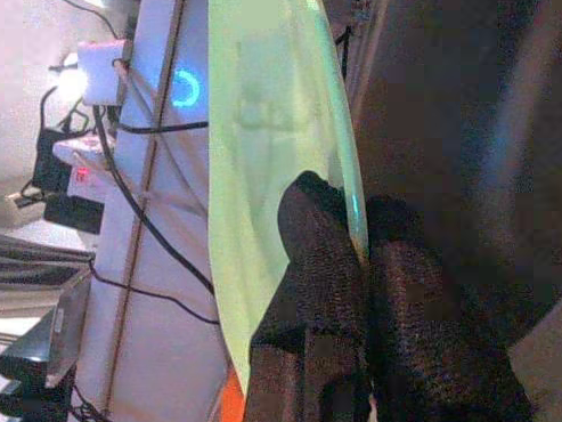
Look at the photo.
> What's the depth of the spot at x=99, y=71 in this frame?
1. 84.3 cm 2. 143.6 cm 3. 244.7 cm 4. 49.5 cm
4
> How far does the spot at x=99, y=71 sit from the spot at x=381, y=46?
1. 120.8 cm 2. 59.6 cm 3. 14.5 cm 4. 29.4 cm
4
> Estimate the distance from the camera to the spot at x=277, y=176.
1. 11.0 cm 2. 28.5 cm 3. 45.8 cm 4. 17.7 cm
4
